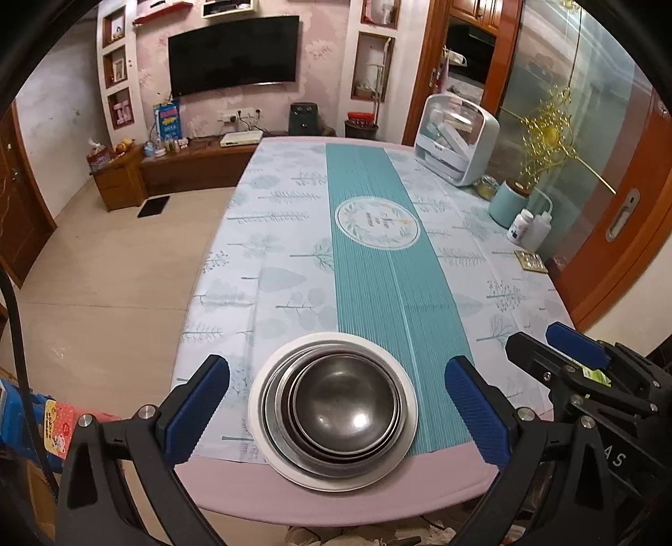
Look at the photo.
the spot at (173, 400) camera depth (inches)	3
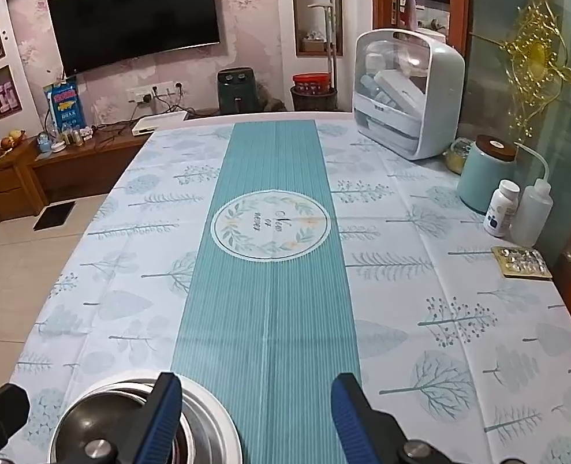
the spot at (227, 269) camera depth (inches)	21
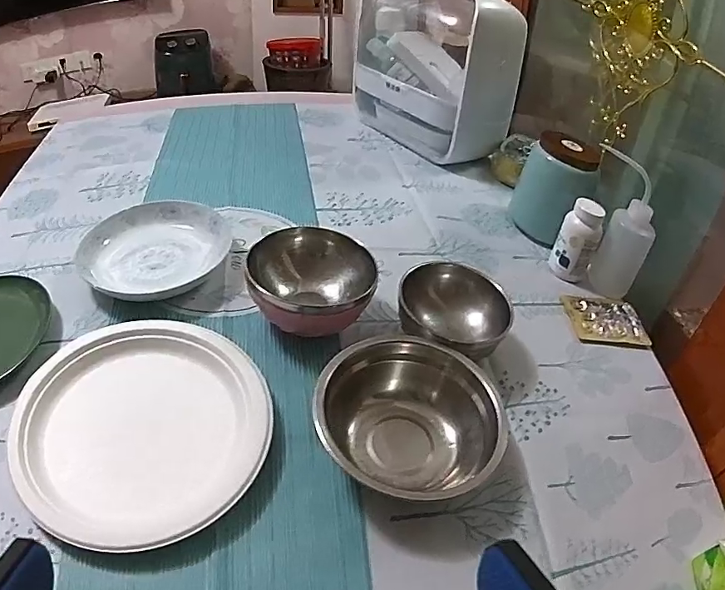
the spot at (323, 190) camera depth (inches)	27
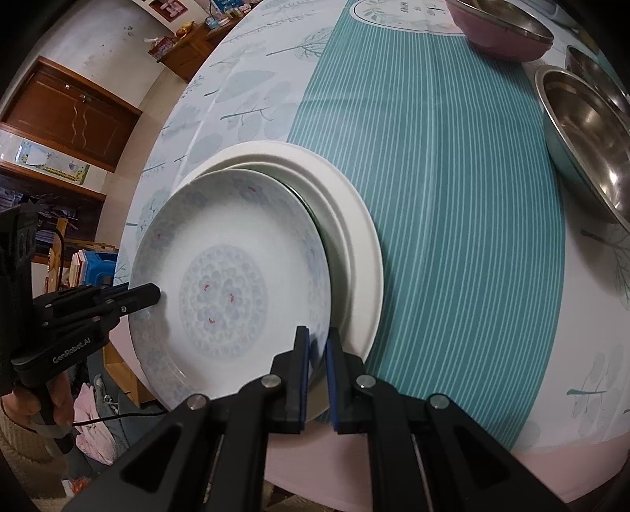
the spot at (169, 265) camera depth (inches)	7
